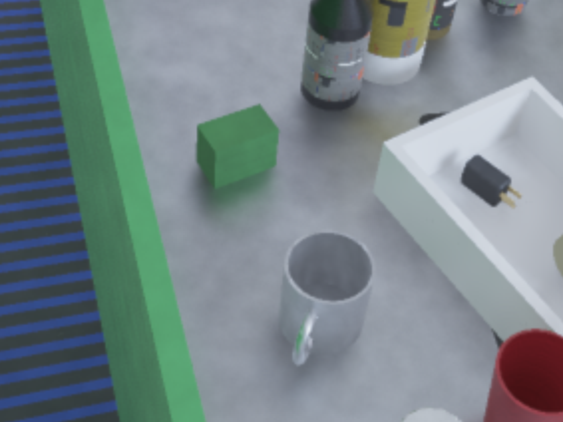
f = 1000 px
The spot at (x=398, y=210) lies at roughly 100 centimetres from the camera.
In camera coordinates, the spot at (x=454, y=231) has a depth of 93 centimetres.
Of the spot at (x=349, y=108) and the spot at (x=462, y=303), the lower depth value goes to the spot at (x=462, y=303).
